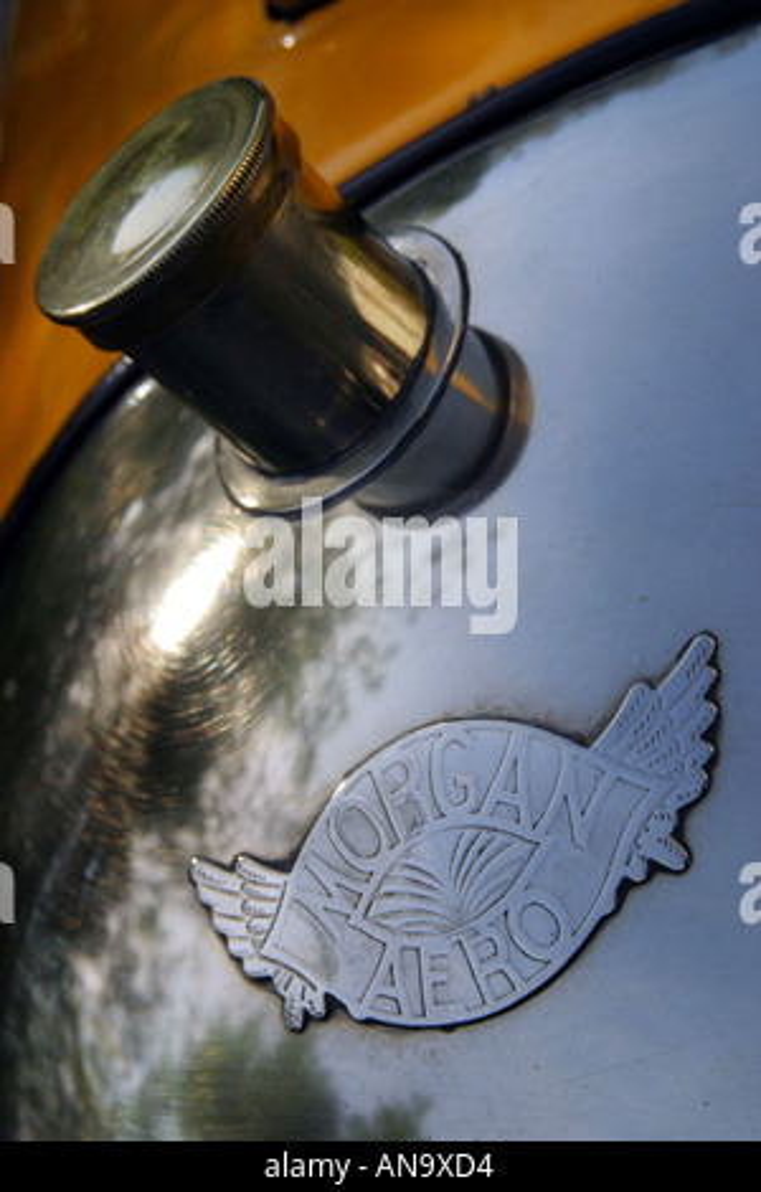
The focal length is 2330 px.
**Question:** Distance of the morgan aero badge at column 470, row 858 relative to the knurled cap top at column 158, row 216?
**Answer:** approx. 135 mm

**Question:** The morgan aero badge at column 470, row 858 — depth?
**Answer:** approx. 447 mm

**Question:** I need the actual distance from the spot at column 506, row 221 to the spot at column 219, row 784, not the on-screen one.
**Answer:** approx. 137 mm

**Question:** Between the spot at column 708, row 381 and the spot at column 607, row 713, how far is it?
**Answer:** approx. 68 mm

**Question:** Report the depth value at the knurled cap top at column 158, row 216.
**Answer:** approx. 431 mm

**Question:** Say the depth of the spot at column 607, row 713.
**Answer:** approx. 441 mm

**Question:** Does the spot at column 506, row 221 fall at a range of less than 780 mm from the camera?
**Answer:** yes

